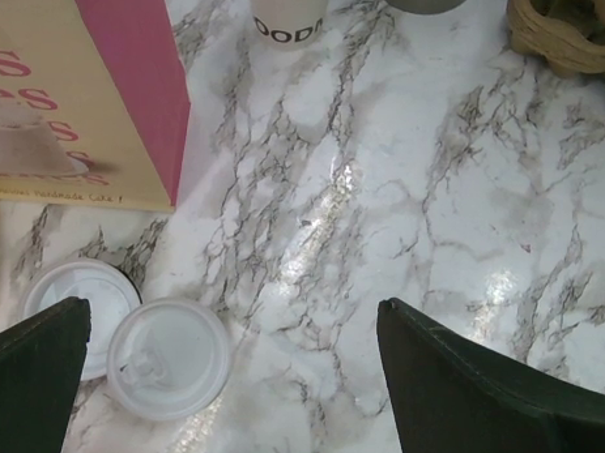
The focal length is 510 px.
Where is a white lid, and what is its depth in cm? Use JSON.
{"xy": [169, 357], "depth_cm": 38.7}
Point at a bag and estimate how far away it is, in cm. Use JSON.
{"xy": [12, 77], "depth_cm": 25.9}
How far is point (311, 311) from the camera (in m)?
0.413
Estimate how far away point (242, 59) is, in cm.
48.0
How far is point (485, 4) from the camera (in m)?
0.487
